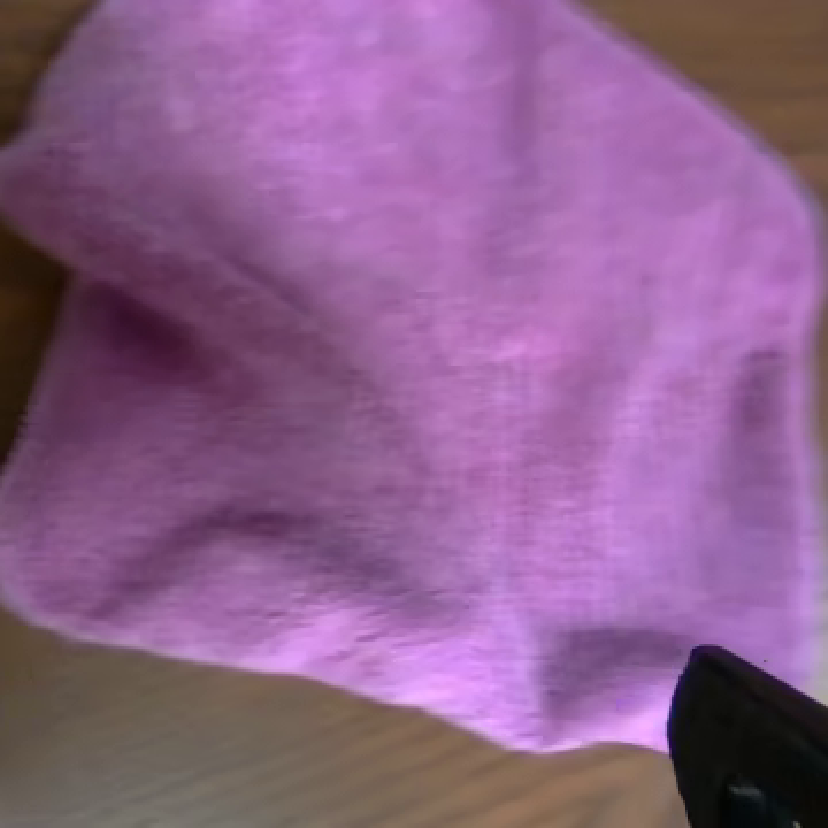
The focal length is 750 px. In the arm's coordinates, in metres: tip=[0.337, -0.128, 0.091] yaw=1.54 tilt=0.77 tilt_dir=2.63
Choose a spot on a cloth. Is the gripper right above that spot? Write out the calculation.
Cloth: at (410, 470)
Spot straight below the gripper: (166, 628)
Gap right in the image ~ 0.070 m
Gap up in the image ~ 0.043 m
Image right, in the arm's axes = (cos(yaw), sin(yaw)) = (cos(1.54), sin(1.54)) = (0.031, 1.000)
Image up, in the arm's axes = (-sin(yaw), cos(yaw)) = (-1.000, 0.031)
Move = gap right * image right + gap up * image up = 0.070 * (0.031, 1.000) + 0.043 * (-1.000, 0.031) = (-0.041, 0.071) m
Target = tip + move = (0.337, -0.128) + (-0.041, 0.071) = (0.296, -0.057) m
Length of the move = sqrt((-0.041)**2 + 0.071**2) = 0.082 m
Lined up (within 0.02 m)? 0.082 >= 0.02, so no
